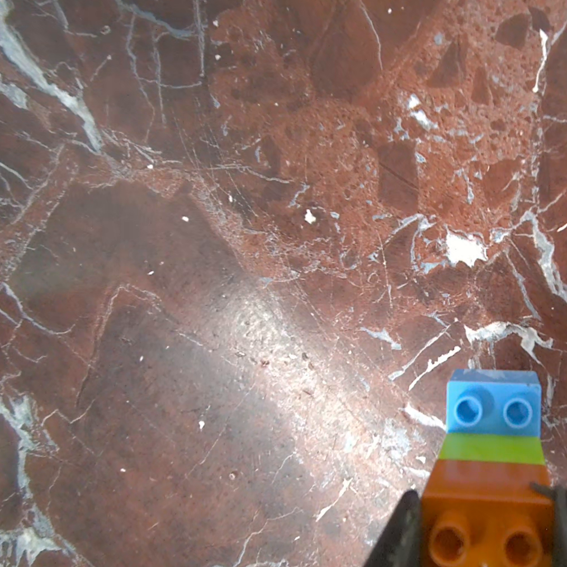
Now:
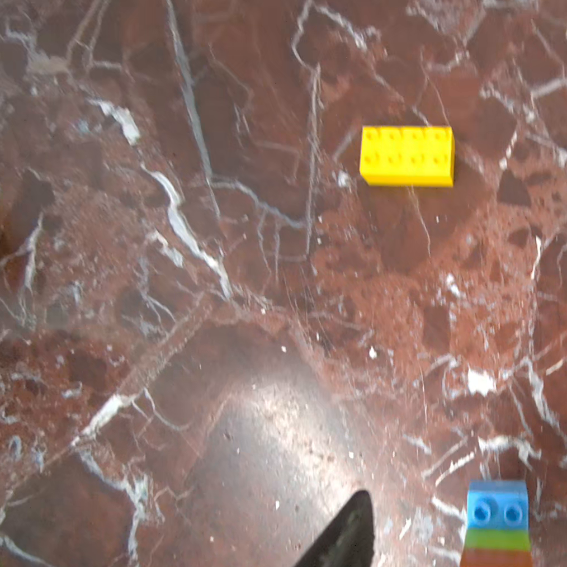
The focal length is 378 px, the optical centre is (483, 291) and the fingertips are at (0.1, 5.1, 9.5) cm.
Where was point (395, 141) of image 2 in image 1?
out of view
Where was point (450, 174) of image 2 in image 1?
out of view
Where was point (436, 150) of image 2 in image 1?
out of view
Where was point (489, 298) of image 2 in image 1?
[472, 127]
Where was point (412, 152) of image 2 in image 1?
out of view
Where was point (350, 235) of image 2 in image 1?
[262, 44]
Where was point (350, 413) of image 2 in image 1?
[286, 301]
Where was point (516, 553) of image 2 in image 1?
[522, 467]
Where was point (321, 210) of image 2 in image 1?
[215, 9]
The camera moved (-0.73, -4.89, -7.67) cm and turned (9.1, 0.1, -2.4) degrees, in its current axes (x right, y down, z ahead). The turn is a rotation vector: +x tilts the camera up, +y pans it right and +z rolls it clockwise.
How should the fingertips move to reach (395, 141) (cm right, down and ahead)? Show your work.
In image 1: out of view, so can't triangulate
Depth ~ 26.6 cm
Right of the camera ~ -6.2 cm
Down from the camera ~ -9.8 cm
From the fingertips = (right, down, depth) - fingertips = (-6.2, -9.8, 26.6) - (0.1, 5.1, 9.5) = (-6.3, -14.9, 17.1) cm
Between the fingers? no
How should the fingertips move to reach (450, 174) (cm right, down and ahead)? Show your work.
In image 1: out of view, so can't triangulate
Depth ~ 26.4 cm
Right of the camera ~ -2.3 cm
Down from the camera ~ -7.6 cm
From the fingertips = (right, down, depth) - fingertips = (-2.3, -7.6, 26.4) - (0.1, 5.1, 9.5) = (-2.4, -12.7, 16.9) cm
Between the fingers? no
